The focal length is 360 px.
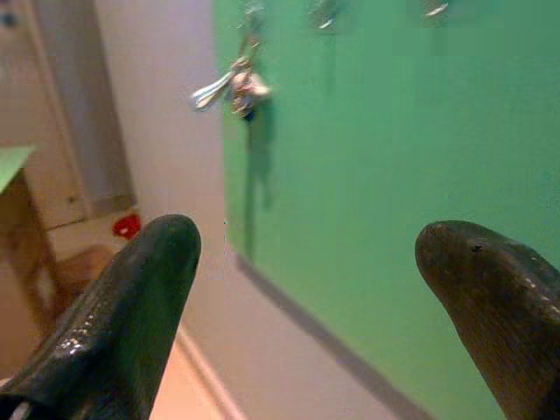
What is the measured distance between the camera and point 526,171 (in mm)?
176

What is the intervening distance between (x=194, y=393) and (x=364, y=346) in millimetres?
729

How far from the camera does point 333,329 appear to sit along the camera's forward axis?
0.345 meters

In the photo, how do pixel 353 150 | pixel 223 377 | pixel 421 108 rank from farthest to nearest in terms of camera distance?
pixel 223 377 > pixel 353 150 > pixel 421 108

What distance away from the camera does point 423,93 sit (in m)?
0.209

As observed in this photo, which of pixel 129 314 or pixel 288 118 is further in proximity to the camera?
pixel 288 118

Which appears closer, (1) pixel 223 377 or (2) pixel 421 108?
(2) pixel 421 108

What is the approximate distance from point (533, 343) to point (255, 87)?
0.993 feet

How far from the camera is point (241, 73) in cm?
33.2

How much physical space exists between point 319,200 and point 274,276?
0.472 feet

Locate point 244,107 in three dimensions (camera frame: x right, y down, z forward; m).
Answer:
(-0.033, -0.094, 0.332)

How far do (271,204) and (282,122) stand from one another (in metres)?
0.091

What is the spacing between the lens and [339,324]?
13.18 inches

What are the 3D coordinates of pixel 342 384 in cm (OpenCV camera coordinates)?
(6.8, 19.0, 38.0)

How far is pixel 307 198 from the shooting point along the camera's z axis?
32.4cm

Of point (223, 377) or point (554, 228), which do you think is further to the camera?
point (223, 377)

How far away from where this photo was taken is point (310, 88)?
0.285 metres

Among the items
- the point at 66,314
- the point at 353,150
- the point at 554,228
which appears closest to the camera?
the point at 66,314

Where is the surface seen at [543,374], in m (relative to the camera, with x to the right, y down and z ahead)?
(0.045, 0.028, 0.060)

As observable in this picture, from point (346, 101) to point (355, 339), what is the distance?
0.207 m

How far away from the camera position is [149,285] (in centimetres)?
6.9

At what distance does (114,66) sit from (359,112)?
827mm

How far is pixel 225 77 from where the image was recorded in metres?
0.342
